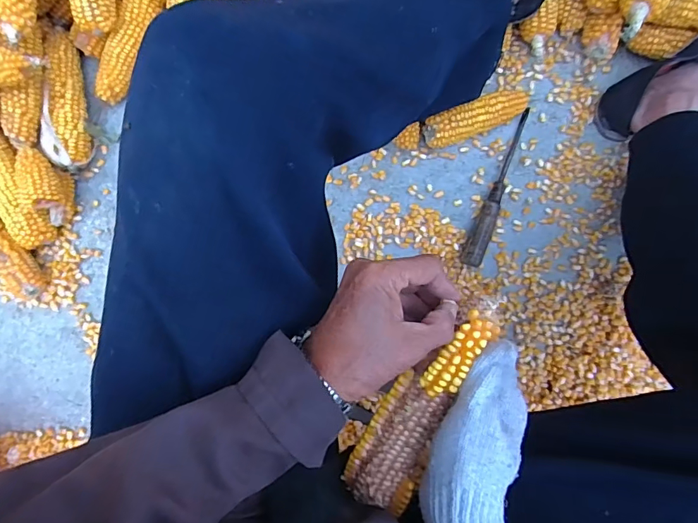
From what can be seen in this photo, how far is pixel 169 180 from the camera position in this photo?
25.5cm

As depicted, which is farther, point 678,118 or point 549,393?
point 549,393

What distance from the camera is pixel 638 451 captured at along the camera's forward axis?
1.110ft

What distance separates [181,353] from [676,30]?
0.687 meters

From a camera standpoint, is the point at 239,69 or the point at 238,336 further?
the point at 238,336

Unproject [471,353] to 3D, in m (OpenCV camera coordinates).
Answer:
(0.079, 0.060, 0.295)

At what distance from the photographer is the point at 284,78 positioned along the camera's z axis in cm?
27.5

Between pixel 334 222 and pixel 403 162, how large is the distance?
12.7 cm

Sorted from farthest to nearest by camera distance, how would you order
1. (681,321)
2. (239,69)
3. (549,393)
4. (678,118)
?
(549,393) > (678,118) > (681,321) > (239,69)

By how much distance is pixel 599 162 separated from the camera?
2.006 ft

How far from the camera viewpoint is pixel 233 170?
26.6cm

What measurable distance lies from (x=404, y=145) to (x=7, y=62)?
1.573 ft

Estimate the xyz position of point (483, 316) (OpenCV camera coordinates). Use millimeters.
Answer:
(89, 36, 299)

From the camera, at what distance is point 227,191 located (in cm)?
26.6

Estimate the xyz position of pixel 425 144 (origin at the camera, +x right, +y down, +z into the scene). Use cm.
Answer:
(10.4, -16.1, 62.2)

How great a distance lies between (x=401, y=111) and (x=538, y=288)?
329 millimetres

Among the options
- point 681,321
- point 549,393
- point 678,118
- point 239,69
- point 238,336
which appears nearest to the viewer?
point 239,69

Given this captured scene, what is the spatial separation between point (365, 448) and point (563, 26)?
1.941 feet

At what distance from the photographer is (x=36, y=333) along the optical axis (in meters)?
0.647

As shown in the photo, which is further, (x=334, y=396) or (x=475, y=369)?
(x=475, y=369)

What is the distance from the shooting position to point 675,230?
0.450 meters

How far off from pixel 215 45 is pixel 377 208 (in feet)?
1.297

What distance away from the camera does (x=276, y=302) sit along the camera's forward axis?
295 mm
